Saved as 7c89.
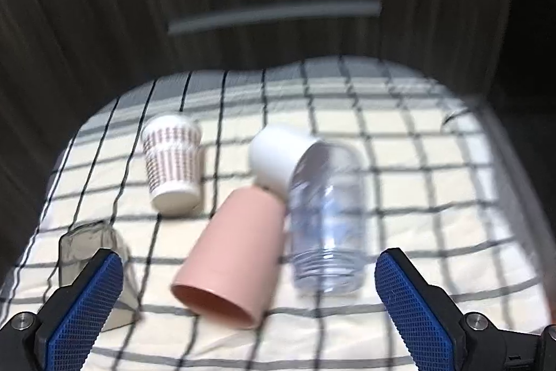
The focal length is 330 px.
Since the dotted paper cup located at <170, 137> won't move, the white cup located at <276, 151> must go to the left in the image to meet it.
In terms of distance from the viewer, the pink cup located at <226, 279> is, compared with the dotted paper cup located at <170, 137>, closer.
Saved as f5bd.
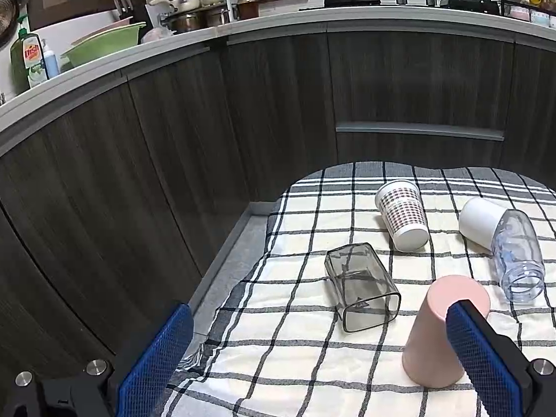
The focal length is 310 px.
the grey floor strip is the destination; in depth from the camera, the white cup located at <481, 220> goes farther
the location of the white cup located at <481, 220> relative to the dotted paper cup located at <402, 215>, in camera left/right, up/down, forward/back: 0.115 metres right, 0.008 metres down and 0.024 metres back
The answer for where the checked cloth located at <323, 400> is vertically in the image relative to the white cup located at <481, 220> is down.
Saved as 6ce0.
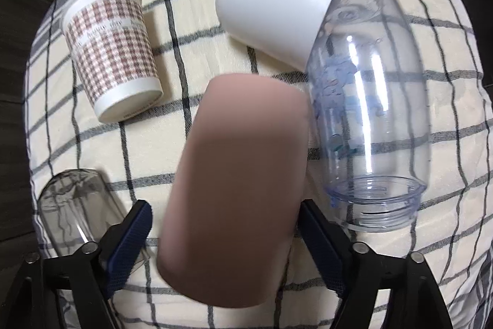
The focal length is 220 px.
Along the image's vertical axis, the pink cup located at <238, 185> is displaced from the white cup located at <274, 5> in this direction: down.
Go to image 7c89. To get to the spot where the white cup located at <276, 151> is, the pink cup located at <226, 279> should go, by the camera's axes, 0.042 metres right, 0.093 metres up and 0.087 metres forward.
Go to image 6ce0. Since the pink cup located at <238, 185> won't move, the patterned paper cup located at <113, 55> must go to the right in the image to meet it.
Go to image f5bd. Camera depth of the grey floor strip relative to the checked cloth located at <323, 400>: farther.
